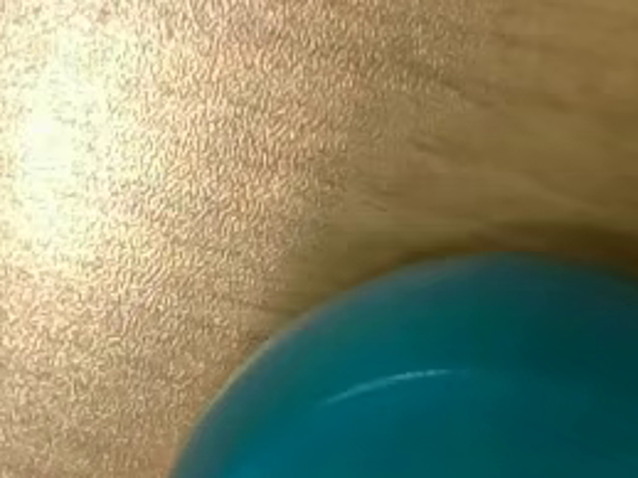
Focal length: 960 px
The point at column 23, row 141: less than 0.2 m from camera?

Yes

What is the true 3D distance from the point at column 171, row 178 to the point at column 604, row 269, in metres?

roughly 0.040 m

Next, the distance between the point at column 380, row 188 and the point at column 158, row 72. Use metres.

0.022 m or so.

So is the point at column 629, row 306 further from the camera than 0.05 m, would you say?

Yes

Depth of the point at column 380, row 188 from the viewer, in metres?

It's roughly 0.087 m from the lens.

